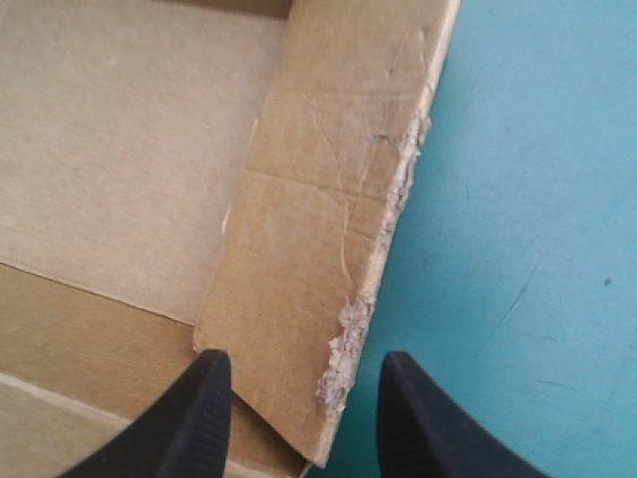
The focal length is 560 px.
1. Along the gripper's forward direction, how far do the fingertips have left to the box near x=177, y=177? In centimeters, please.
21.2
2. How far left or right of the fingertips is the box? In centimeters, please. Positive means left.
7.2
